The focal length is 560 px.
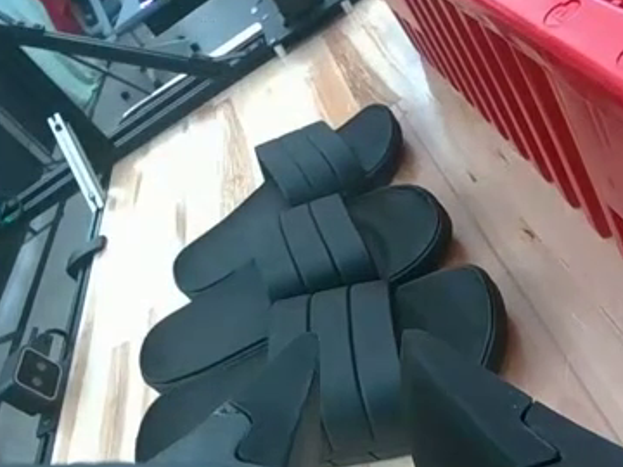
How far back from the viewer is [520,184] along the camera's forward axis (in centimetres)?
40.1

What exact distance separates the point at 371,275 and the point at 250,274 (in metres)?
0.12

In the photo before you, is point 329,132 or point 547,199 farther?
point 329,132

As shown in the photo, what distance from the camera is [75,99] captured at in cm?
81.2

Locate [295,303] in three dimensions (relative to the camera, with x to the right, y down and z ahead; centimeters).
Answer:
(-1.0, 4.4, 34.7)

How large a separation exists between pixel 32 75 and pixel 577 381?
760 millimetres

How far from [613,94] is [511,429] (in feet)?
0.31

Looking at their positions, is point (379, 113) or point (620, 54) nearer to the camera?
point (620, 54)

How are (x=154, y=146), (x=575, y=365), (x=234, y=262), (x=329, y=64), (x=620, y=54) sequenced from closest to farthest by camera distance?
1. (x=620, y=54)
2. (x=575, y=365)
3. (x=234, y=262)
4. (x=329, y=64)
5. (x=154, y=146)

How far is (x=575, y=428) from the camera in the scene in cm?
6.5

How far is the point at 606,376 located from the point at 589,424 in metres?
0.03

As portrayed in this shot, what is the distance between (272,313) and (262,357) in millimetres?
51

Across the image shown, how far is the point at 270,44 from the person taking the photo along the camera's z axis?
77.8cm

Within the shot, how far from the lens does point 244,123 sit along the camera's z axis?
2.302 ft

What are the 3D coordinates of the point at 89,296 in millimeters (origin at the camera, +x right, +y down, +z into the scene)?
(-249, 71, 622)

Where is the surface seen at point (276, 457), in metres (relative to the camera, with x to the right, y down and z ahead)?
(-0.004, 0.024, 0.059)

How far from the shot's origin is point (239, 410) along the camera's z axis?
0.233 feet

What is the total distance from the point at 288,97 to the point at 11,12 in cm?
39.9

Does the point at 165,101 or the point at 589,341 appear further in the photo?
the point at 165,101

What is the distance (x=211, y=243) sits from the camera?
506 millimetres

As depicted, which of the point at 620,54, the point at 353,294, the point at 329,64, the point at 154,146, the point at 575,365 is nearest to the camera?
the point at 620,54

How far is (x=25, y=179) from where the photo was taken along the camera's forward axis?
0.89 metres

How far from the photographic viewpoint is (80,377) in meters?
0.53
